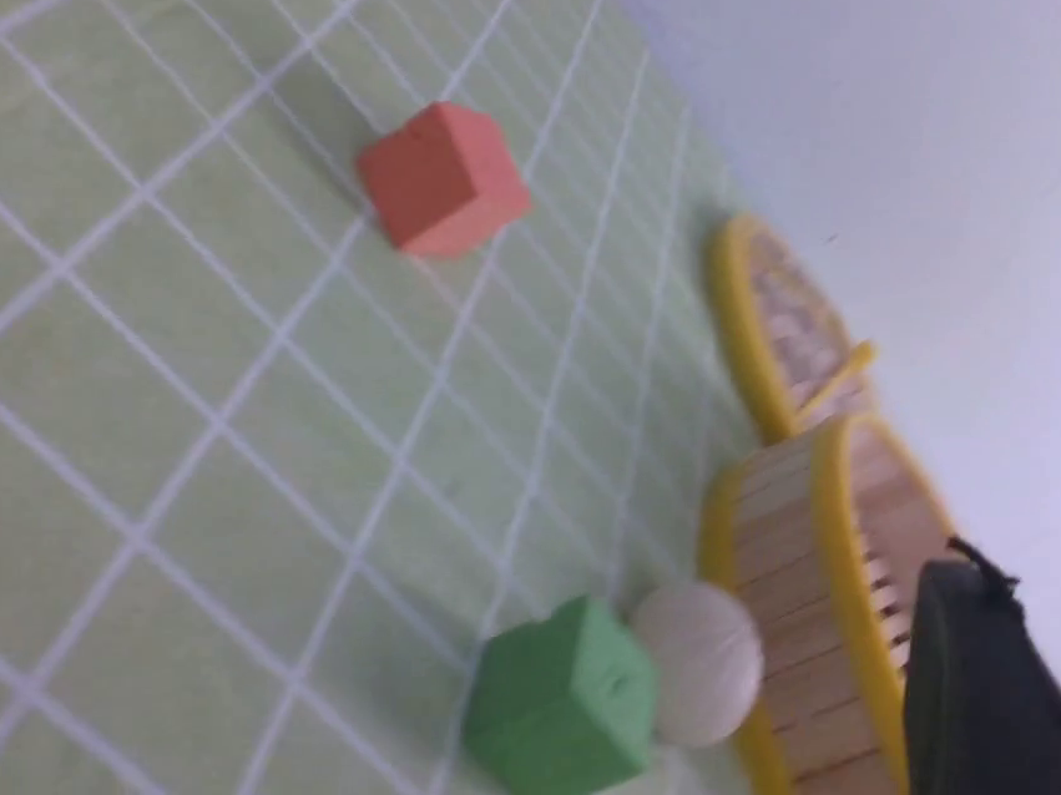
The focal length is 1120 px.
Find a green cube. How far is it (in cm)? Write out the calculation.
Location: (559, 719)
Edges: (470, 752), (651, 665)
Apparent span = √((651 − 470)² + (752 − 665)²) = 201 px
Physical span ≈ 5.3 cm
Depth = focal length × physical span ÷ apparent span = 1120 × 5.3 ÷ 201 = 29.5 cm
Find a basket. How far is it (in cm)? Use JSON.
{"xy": [825, 523], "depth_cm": 42.9}
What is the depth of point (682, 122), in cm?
71.9
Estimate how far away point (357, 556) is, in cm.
27.9
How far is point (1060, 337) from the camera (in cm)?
82.8
